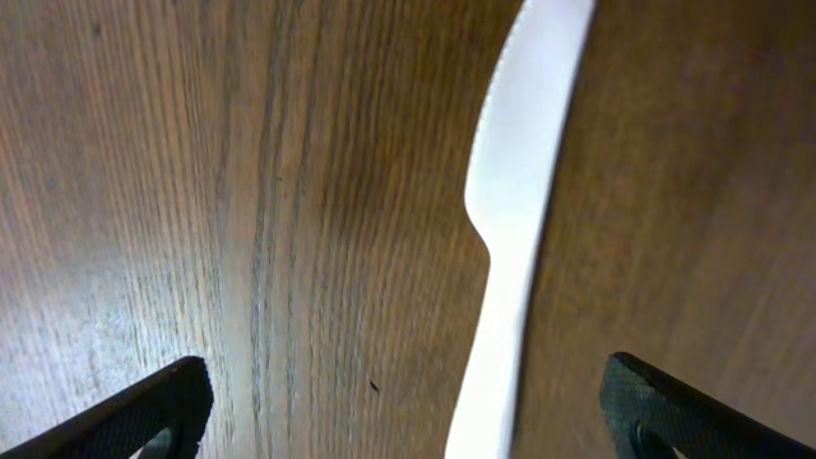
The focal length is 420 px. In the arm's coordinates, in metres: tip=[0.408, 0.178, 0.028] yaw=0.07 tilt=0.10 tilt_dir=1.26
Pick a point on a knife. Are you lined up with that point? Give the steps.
Knife: pixel (523, 166)
Spot straight below the gripper: (402, 298)
Gap right in the image ~ 0.032 m
Gap up in the image ~ 0.042 m
Image right, in the arm's axes = (cos(yaw), sin(yaw)) = (cos(0.07), sin(0.07)) = (0.998, 0.070)
Image up, in the arm's axes = (-sin(yaw), cos(yaw)) = (-0.070, 0.998)
Move = gap right * image right + gap up * image up = 0.032 * (0.998, 0.070) + 0.042 * (-0.070, 0.998) = (0.029, 0.044) m
New position = tip + move = (0.408, 0.178) + (0.029, 0.044) = (0.437, 0.222) m
Length of the move = sqrt(0.029**2 + 0.044**2) = 0.053 m
Lined up (within 0.02 m)? 0.053 >= 0.02, so no
